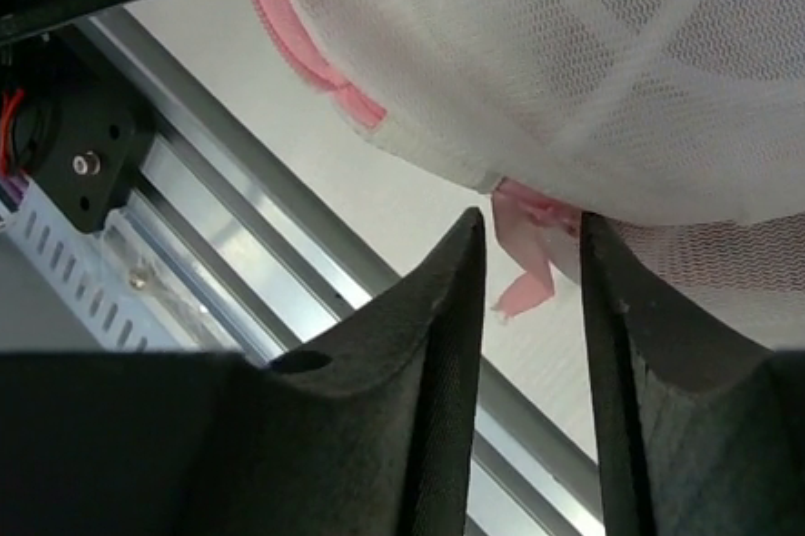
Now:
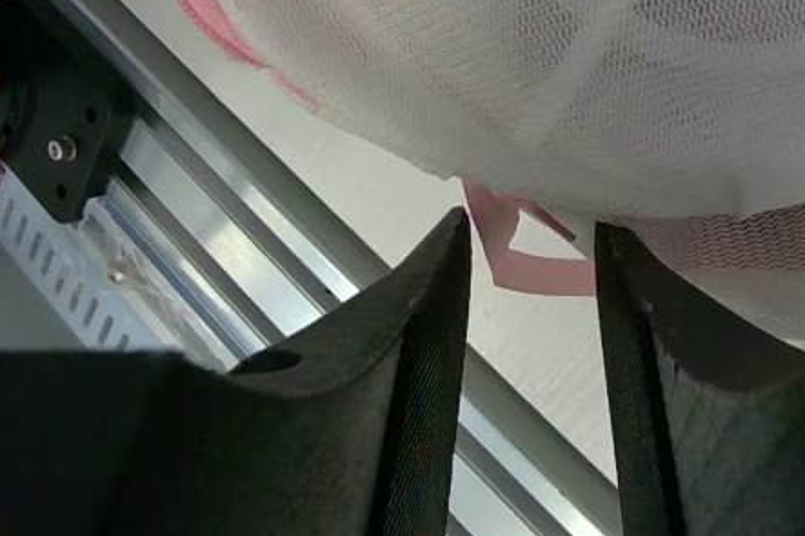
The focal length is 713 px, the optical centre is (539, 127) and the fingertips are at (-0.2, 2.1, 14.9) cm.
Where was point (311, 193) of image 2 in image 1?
[322, 204]
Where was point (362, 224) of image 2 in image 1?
[370, 232]
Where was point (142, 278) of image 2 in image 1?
[162, 284]
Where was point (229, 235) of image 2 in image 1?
[243, 242]
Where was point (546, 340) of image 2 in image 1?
[541, 338]
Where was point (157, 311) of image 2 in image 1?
[175, 315]
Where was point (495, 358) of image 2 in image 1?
[495, 355]
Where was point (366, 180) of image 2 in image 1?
[378, 191]
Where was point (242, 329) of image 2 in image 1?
[257, 331]
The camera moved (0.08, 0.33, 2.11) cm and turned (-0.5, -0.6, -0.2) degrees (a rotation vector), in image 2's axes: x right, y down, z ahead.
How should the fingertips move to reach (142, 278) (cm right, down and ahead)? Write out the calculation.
Match in image 1: (162, 284)
Lens distortion: small
With the camera's turn undone = (162, 284) rotated by (0.5, 0.6, 0.2) degrees = (172, 275)
Parallax in x = 172 - 142 = 30 px
Pixels from centre = 172 - 539 = -367 px
Depth = (focal length * move right - pixels from centre * move ahead) / parallax = (713 * 0.08 - (-367) * 2.11) / 30 = (57.04 - (-774.37)) / 30 = 831.41 / 30 = 27.7 cm
Right of the camera: about -15.6 cm
Down from the camera: about 6.0 cm
From the fingertips = (right, down, depth) - fingertips = (-15.6, 6.0, 27.7) - (-0.2, 2.1, 14.9) = (-15.4, 3.9, 12.8) cm
Would closing now pinch that exact spot? no
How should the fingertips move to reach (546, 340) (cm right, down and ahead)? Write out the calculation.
Match in image 1: (541, 338)
Lens distortion: small
With the camera's turn undone = (541, 338) rotated by (0.5, 0.6, 0.2) degrees = (548, 331)
Parallax in y = 331 - 340 = -9 px, too small to triangulate
Depth by eye: about 21.2 cm
Right of the camera = (x - centre x) * depth / focal length = (546 - 539) * 21.2 / 713 = 0.2 cm
Down from the camera = (y - centre y) * depth / focal length = (340 - 127) * 21.2 / 713 = 6.3 cm
From the fingertips = (right, down, depth) - fingertips = (0.2, 6.3, 21.2) - (-0.2, 2.1, 14.9) = (0.4, 4.2, 6.3) cm
Would closing now pinch that exact spot? no
